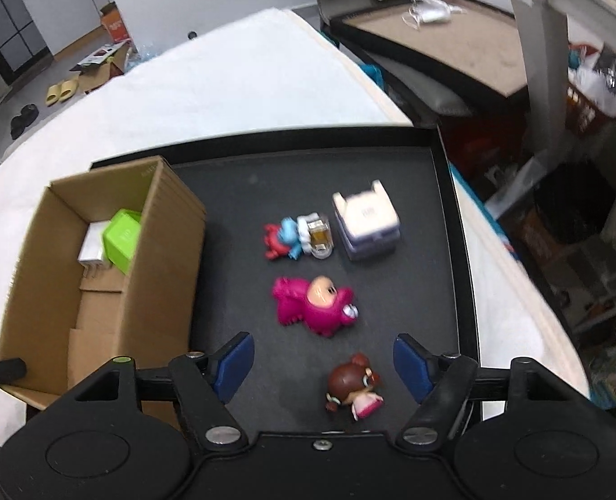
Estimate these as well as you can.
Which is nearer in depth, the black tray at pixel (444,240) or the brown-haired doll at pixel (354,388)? brown-haired doll
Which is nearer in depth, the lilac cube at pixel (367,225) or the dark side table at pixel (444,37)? lilac cube
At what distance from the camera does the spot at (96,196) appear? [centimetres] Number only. 27.3
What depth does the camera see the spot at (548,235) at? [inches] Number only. 21.7
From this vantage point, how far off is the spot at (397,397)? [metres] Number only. 0.236
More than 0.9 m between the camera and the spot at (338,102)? nope
